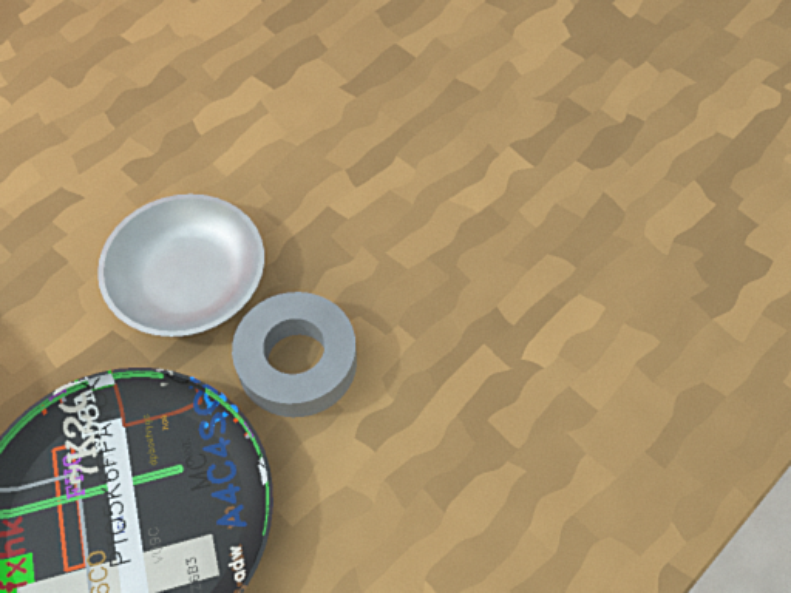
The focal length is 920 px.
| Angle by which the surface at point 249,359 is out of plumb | 90 deg |
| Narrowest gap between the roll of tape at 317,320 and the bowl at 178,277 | 0.6 centimeters |
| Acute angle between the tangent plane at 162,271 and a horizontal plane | 0 deg |
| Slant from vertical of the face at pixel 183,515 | 90 deg |
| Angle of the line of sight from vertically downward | 29 deg |
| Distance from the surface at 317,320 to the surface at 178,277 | 8.9 centimeters |
